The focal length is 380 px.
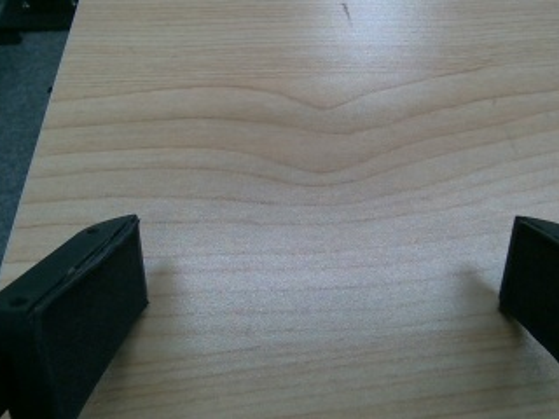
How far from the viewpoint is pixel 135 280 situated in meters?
0.080

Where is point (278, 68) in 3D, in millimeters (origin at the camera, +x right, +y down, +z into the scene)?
(0, -49, 132)

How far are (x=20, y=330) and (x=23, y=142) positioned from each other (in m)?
1.095

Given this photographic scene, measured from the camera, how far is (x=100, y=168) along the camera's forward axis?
115 mm

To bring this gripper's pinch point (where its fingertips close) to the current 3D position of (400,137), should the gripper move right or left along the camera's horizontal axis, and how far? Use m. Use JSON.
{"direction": "right", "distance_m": 0.026}

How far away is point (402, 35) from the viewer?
13.8 centimetres

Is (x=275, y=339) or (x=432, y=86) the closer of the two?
(x=275, y=339)

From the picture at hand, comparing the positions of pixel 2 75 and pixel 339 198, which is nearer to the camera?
pixel 339 198

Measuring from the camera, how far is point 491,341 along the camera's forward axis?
90mm

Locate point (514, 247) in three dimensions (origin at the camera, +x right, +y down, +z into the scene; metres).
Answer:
(0.051, 0.008, 0.080)

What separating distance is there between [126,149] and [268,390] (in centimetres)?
8.1

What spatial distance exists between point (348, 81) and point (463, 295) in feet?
0.254

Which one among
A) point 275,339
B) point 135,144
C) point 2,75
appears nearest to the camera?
point 275,339

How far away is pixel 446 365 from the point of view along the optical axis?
0.289ft

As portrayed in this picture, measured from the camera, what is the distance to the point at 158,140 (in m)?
0.119

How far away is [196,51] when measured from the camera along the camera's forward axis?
0.137 metres

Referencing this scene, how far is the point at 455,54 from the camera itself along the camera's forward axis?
0.134 meters

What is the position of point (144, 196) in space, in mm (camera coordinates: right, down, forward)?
(-39, -4, 110)

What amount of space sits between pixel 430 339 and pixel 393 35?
10.7 centimetres

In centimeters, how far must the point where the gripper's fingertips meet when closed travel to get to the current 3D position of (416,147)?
4.0

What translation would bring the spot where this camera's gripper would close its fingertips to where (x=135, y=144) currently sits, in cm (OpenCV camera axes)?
(-5.7, -2.8, 0.5)

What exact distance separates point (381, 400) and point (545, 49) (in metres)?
0.134

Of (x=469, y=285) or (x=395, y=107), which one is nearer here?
(x=469, y=285)

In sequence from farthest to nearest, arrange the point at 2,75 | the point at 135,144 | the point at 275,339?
the point at 2,75, the point at 135,144, the point at 275,339

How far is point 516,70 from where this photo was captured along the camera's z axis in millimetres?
130

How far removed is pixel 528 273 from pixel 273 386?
6.1cm

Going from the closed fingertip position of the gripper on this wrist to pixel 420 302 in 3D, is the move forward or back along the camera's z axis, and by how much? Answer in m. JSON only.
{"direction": "back", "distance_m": 0.018}
